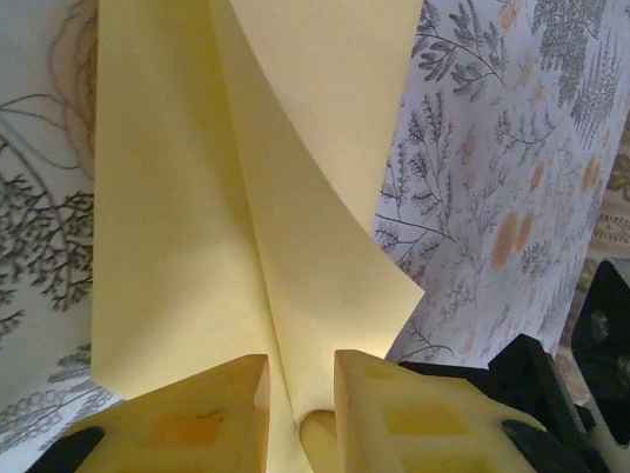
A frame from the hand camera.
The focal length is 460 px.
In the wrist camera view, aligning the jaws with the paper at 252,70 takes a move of 12 mm left and 54 mm up.
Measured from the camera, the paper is 105 mm away.
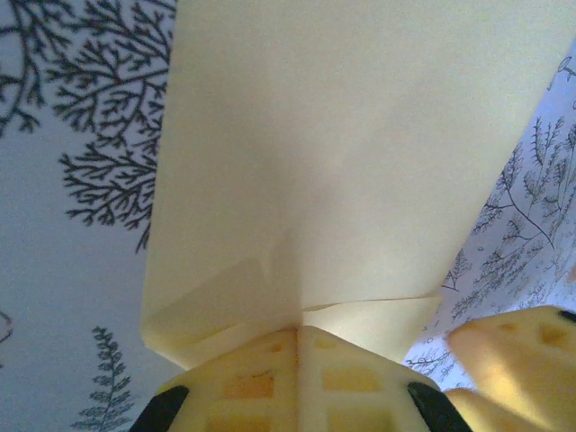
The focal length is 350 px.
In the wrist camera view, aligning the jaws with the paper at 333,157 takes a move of 7 mm right and 51 mm up.
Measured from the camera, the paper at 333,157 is 72 mm away.
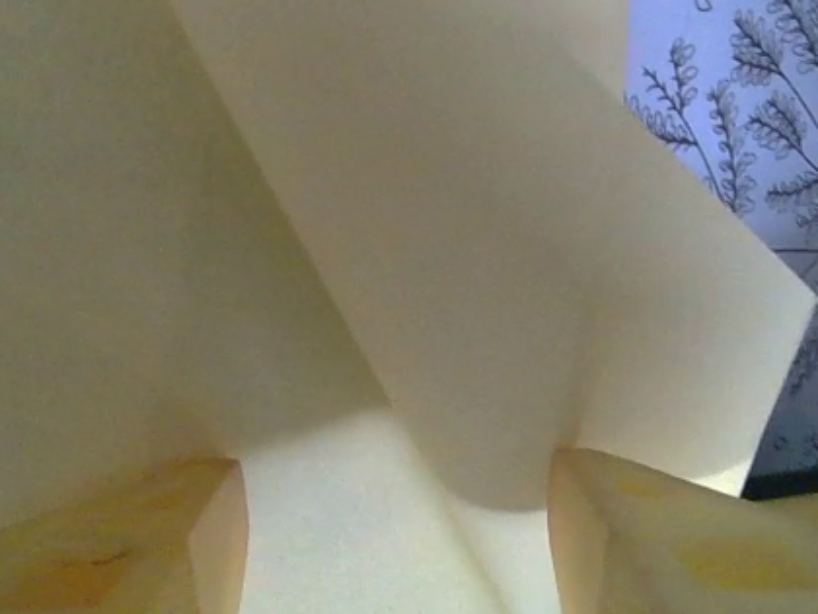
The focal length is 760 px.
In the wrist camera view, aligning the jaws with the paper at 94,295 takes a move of 33 mm left and 28 mm up.
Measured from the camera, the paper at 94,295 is 83 mm away.
